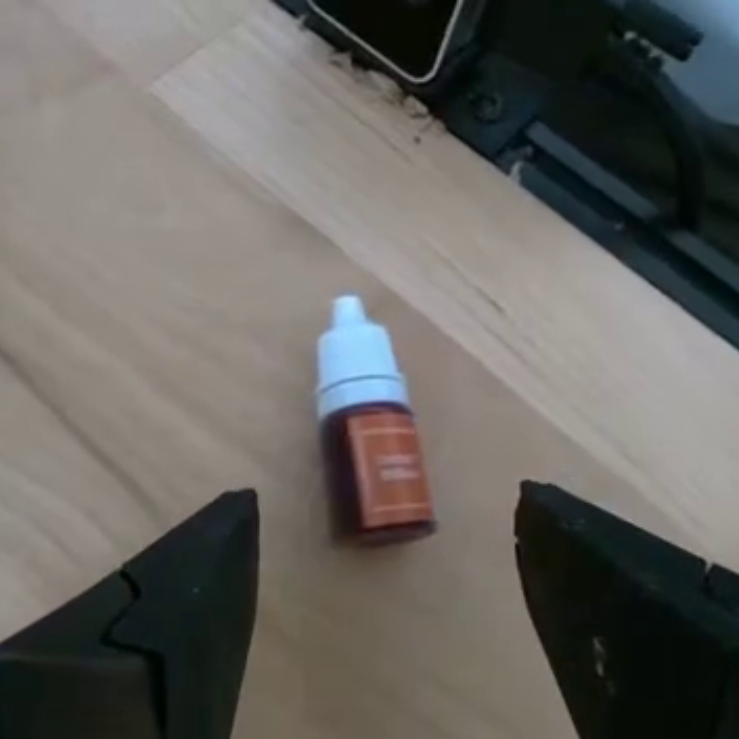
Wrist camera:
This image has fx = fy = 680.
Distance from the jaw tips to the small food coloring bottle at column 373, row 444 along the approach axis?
1.2 cm.
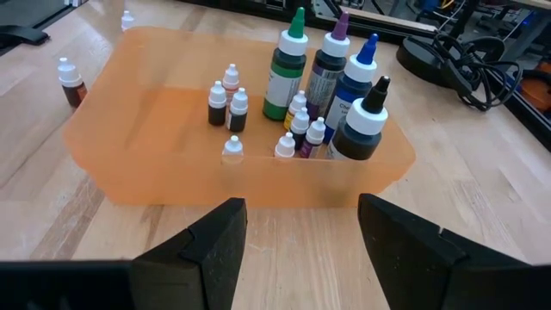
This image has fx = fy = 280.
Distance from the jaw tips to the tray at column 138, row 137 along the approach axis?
16.2 cm.
